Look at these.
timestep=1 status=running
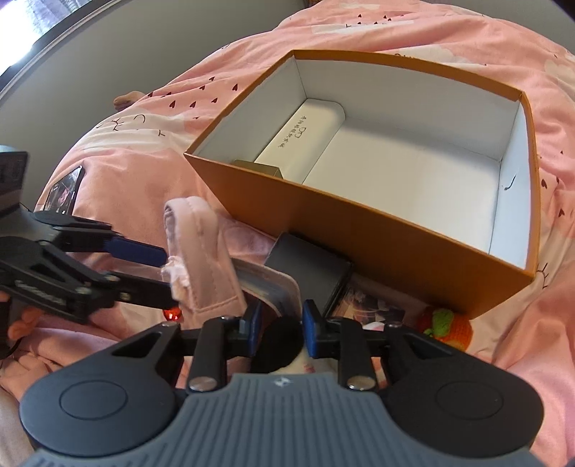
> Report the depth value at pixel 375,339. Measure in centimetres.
8.5 centimetres
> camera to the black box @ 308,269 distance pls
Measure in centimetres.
22.9 centimetres
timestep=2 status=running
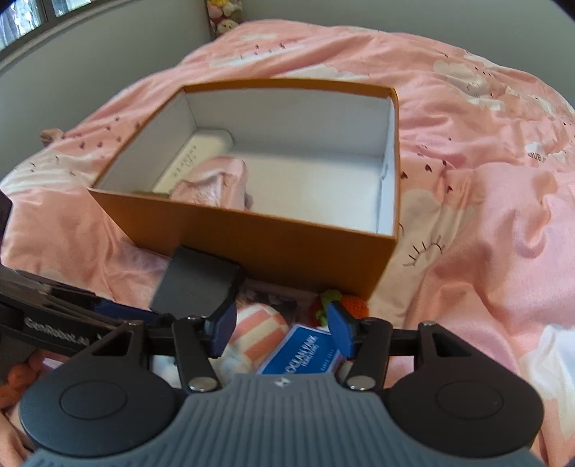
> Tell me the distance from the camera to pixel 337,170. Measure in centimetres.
35.0 centimetres
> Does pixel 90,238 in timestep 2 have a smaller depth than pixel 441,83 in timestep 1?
Nope
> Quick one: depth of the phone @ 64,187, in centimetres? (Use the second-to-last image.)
26.5 centimetres
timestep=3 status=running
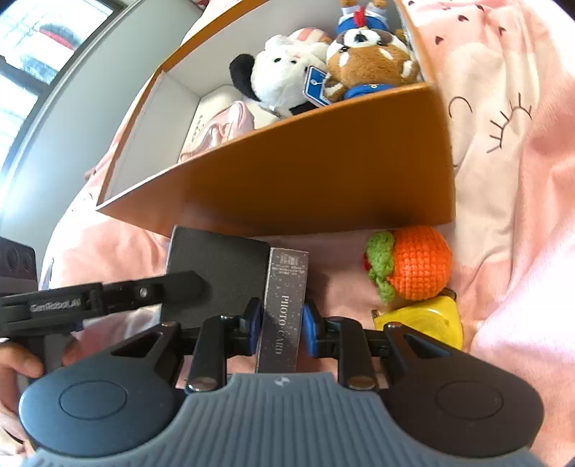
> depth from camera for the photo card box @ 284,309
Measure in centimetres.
13.3 centimetres
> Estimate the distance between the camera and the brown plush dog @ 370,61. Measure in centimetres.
14.9 centimetres
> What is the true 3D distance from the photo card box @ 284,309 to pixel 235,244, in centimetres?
7.2 centimetres
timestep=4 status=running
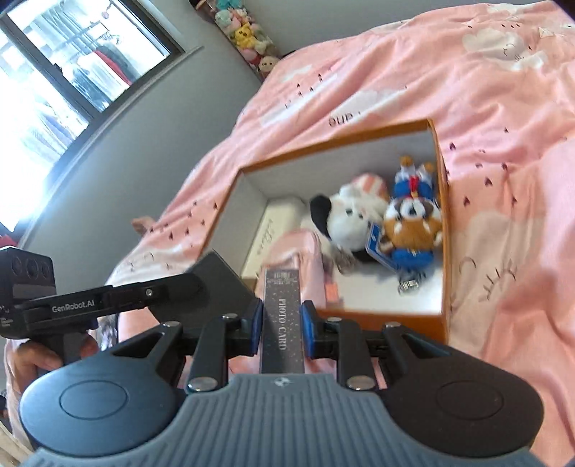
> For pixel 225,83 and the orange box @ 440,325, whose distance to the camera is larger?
Pixel 225,83
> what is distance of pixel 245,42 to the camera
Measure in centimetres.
165.3 centimetres
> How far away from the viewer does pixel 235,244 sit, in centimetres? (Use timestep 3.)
18.8 centimetres
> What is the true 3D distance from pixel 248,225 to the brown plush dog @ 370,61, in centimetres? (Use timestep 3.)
15.2 centimetres
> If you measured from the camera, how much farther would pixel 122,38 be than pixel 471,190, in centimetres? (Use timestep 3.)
91.4 centimetres
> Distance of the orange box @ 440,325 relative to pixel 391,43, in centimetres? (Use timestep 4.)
54.4 centimetres
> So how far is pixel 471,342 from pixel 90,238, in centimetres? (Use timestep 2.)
43.1 centimetres
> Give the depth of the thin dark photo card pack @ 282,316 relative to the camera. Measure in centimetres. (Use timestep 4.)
12.5 centimetres
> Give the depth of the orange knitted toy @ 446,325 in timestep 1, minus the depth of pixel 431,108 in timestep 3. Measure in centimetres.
11.5 centimetres
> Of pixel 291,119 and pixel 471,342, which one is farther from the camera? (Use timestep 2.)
Pixel 291,119
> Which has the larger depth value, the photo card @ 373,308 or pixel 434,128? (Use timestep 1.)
Pixel 434,128
